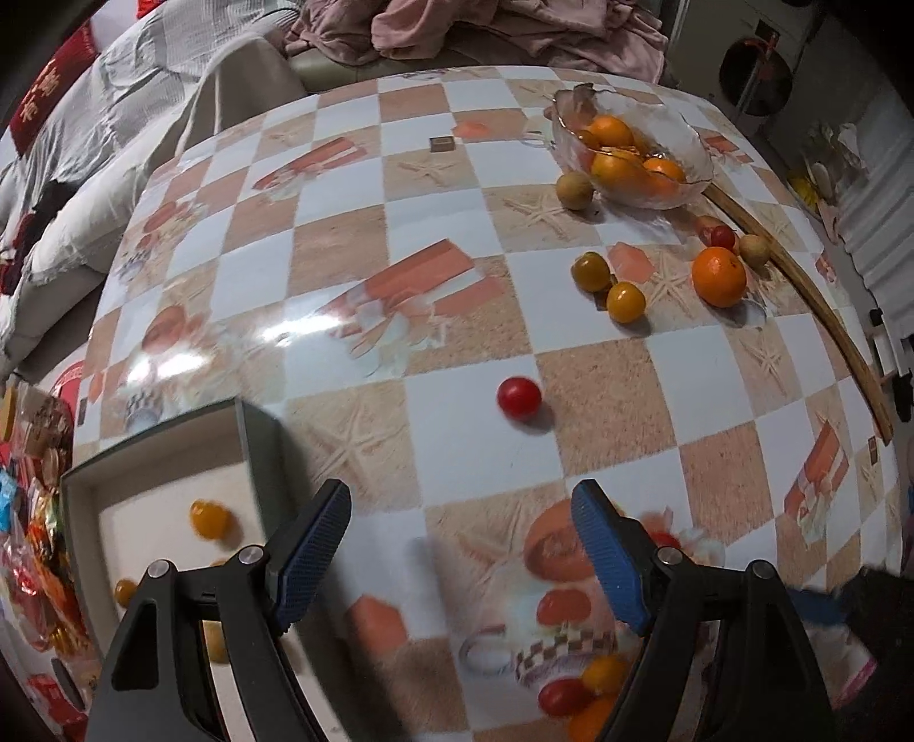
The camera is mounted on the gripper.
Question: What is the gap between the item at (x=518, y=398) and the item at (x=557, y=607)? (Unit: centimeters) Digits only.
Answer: 8.1

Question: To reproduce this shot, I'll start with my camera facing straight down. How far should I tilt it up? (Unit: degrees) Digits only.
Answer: 21

